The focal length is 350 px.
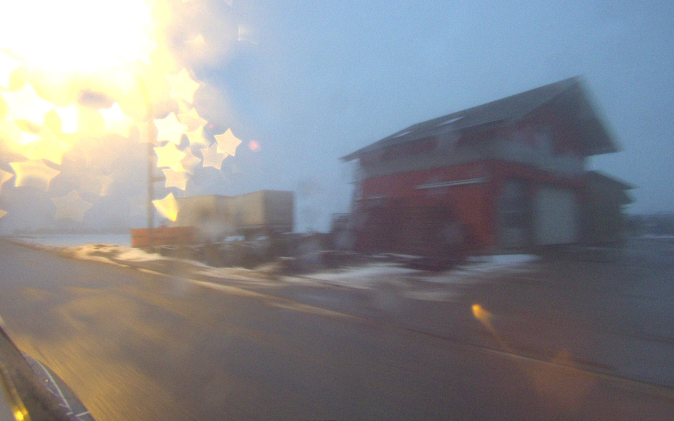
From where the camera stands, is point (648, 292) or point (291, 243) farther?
point (291, 243)

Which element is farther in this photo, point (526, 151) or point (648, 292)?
point (526, 151)

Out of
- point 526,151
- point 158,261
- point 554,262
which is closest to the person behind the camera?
point 554,262

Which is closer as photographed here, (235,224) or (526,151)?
(526,151)

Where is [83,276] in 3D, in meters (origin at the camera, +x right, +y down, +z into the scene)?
(-6.06, 1.61, 8.55)

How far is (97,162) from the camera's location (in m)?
2.70

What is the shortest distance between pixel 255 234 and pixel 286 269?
2.88m

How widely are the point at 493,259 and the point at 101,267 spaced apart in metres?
11.7

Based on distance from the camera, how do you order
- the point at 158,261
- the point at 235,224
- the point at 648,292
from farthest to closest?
the point at 235,224 → the point at 158,261 → the point at 648,292

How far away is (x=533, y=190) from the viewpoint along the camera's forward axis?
15.2m

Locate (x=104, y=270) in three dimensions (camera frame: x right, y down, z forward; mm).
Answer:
(-6300, 1658, 9726)

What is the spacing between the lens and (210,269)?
44.8ft

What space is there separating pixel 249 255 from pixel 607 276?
41.4 ft

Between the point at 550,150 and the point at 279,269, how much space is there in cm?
1403

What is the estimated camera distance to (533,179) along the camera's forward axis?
1525cm

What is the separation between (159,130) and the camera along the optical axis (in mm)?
2879

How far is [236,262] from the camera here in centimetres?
1523

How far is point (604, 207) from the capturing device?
1950 centimetres

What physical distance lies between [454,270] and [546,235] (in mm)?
10193

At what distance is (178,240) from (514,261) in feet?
45.0

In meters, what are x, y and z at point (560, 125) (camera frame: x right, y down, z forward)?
(11.05, -3.95, 16.93)

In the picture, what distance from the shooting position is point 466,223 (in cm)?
1082

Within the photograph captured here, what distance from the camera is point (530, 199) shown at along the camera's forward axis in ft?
50.2
